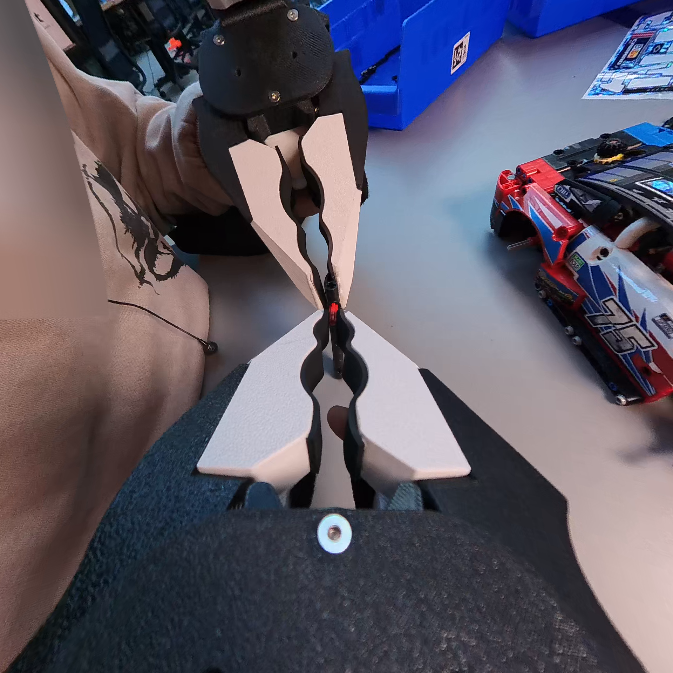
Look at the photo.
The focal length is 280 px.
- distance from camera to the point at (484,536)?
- 1.9 inches.
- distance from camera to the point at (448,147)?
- 13.0 inches.
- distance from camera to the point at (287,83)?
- 5.8 inches.
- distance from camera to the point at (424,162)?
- 12.9 inches.
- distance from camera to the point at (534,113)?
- 12.6 inches.
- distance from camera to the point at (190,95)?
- 9.0 inches.
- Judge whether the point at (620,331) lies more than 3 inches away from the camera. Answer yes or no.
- Yes.
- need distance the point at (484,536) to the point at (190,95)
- 12.8 inches.
